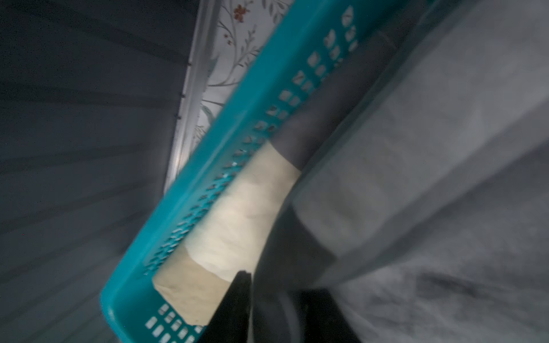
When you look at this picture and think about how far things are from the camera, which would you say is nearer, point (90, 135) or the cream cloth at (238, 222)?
The cream cloth at (238, 222).
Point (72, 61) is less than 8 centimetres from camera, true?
No.
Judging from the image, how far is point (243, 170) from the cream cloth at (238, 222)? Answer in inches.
1.5 inches.
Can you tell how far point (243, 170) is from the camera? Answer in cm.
14.3 centimetres.
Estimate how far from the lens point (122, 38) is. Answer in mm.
183 millimetres.
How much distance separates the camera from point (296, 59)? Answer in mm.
85 millimetres.
